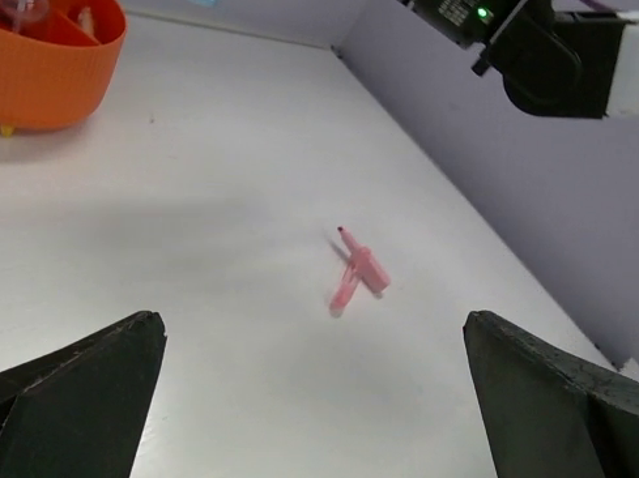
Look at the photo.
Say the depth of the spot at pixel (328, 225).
56.2 cm
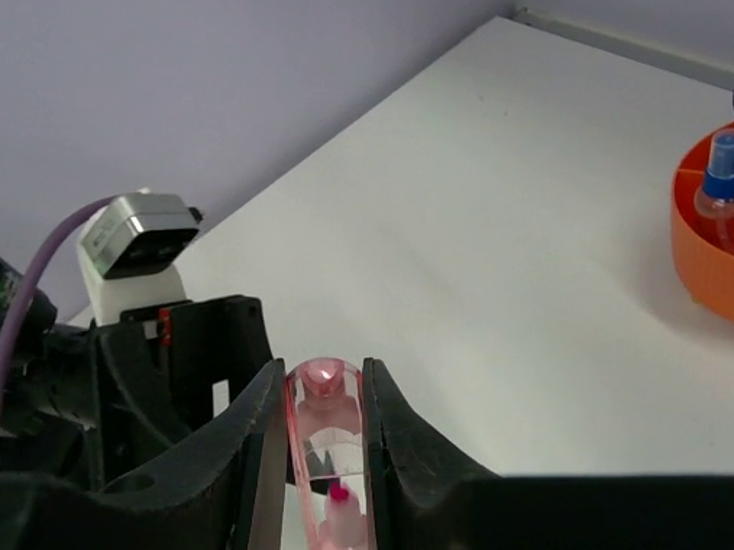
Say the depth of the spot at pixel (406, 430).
9.4 cm
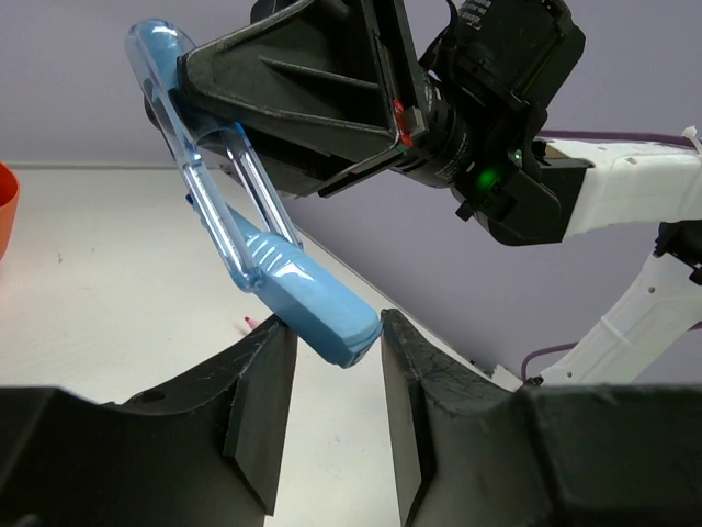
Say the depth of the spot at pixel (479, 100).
24.4 cm
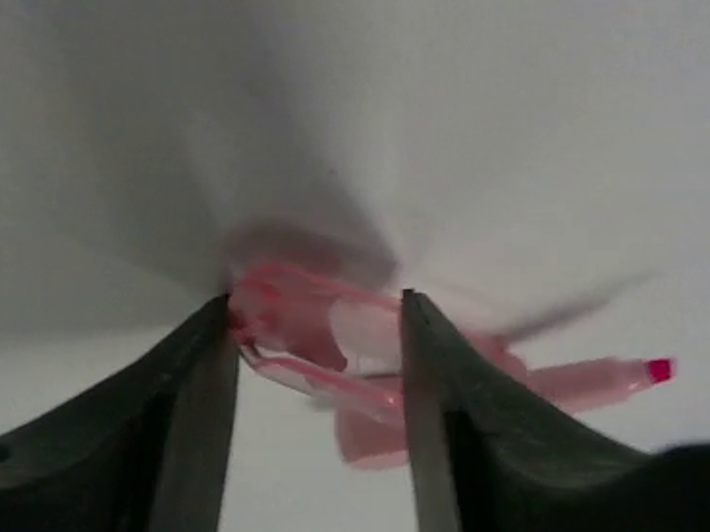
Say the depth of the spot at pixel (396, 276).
16.7 cm
